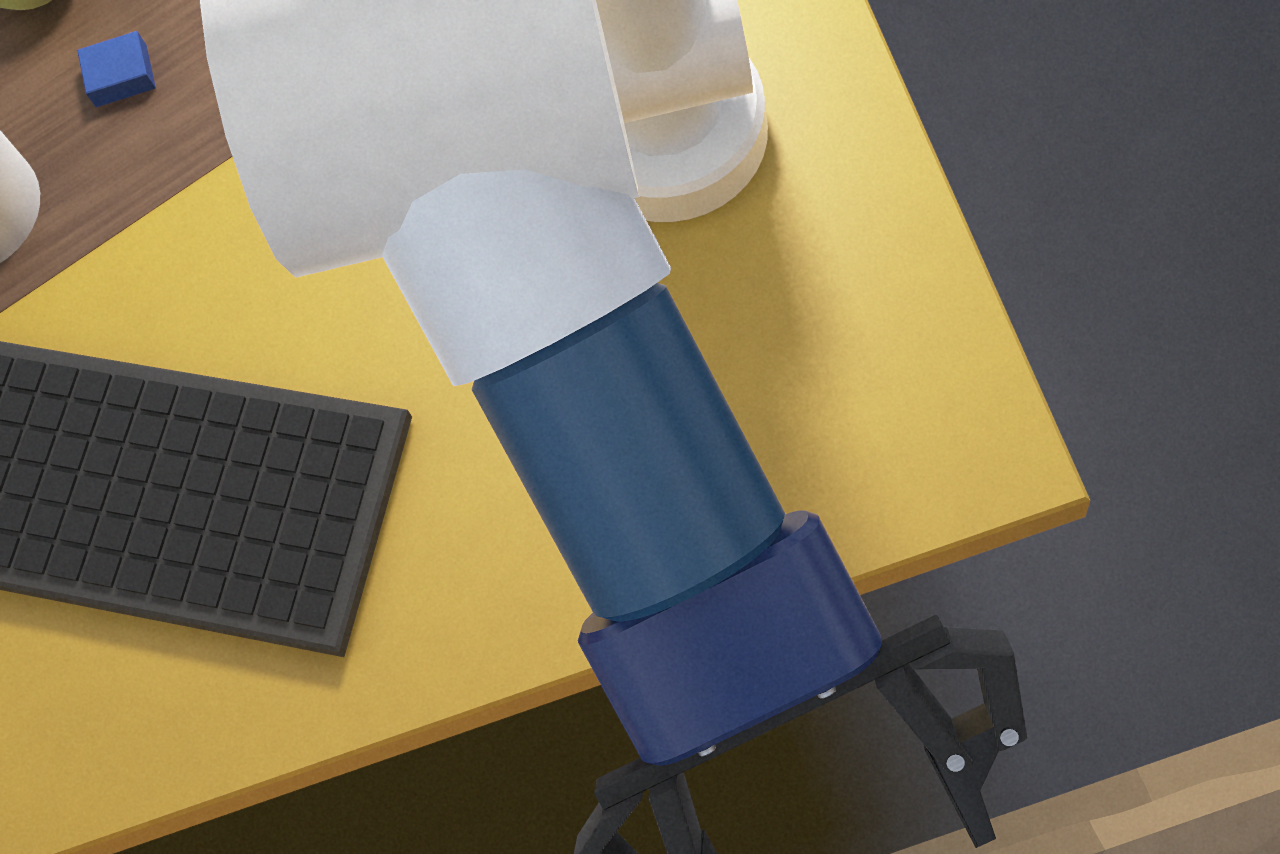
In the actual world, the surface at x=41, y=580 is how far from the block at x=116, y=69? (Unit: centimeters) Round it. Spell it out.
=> thirty centimetres
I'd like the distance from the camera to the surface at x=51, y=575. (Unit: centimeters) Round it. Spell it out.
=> ninety-five centimetres
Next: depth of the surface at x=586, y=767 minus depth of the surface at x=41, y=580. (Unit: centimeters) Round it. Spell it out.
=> seventy-one centimetres
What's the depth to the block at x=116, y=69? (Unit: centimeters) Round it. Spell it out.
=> one hundred six centimetres
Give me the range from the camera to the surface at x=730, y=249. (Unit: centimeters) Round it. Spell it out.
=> ninety-nine centimetres
